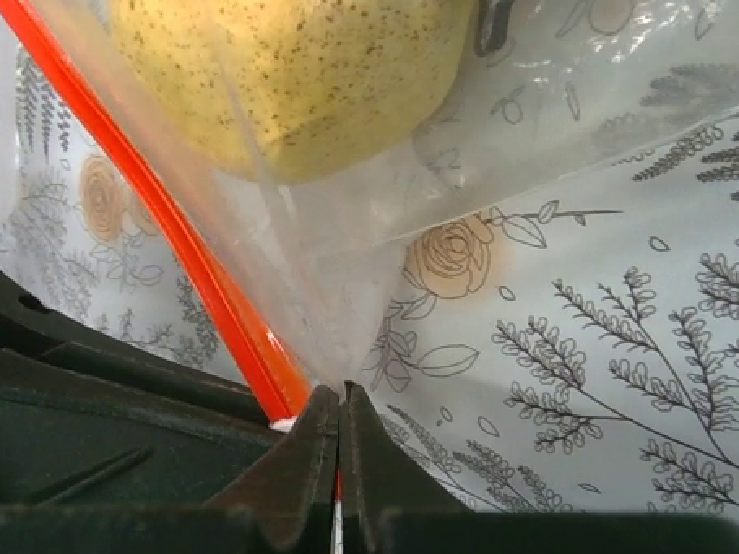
camera-to-spot at pixel (x=567, y=251) distance (cm): 14.7
the spot at pixel (x=431, y=8) depth value (cm): 12.4
deeper of the spot at pixel (x=275, y=129) and the spot at pixel (x=593, y=439): spot at pixel (x=593, y=439)
measured depth of the spot at pixel (x=228, y=296) (cm): 15.1
the spot at pixel (x=241, y=471) camera distance (cm): 14.1
distance from camera to the spot at pixel (x=408, y=26) (cm): 12.3
